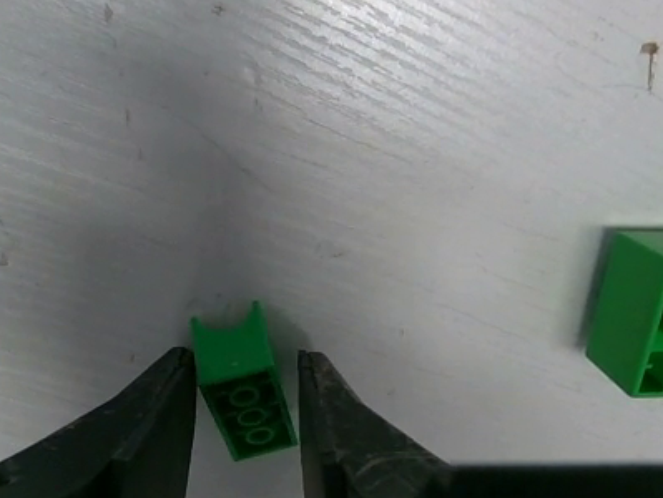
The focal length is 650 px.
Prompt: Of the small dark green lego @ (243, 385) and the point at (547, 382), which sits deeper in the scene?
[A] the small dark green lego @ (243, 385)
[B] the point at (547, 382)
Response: B

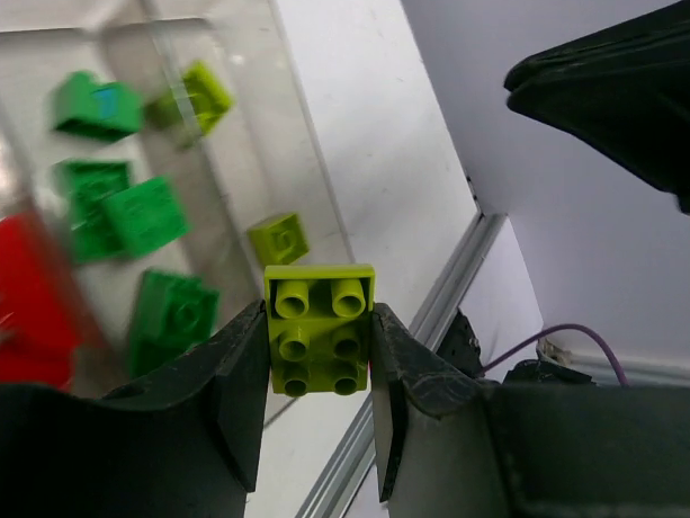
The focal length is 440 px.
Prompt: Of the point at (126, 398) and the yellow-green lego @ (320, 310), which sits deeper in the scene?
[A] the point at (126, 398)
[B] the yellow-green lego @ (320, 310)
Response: B

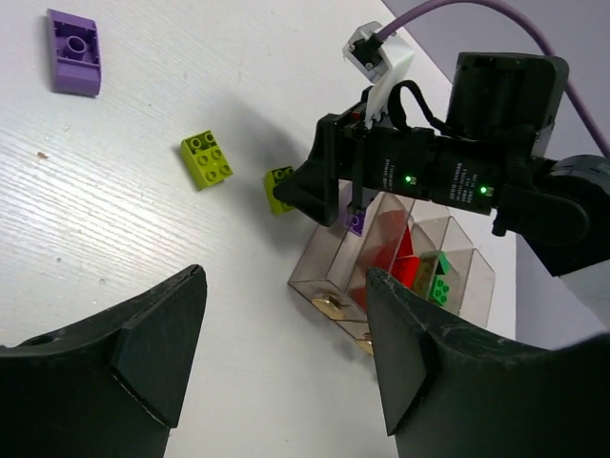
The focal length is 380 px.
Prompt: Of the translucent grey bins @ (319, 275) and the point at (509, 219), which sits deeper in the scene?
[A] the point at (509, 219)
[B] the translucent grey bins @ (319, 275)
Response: B

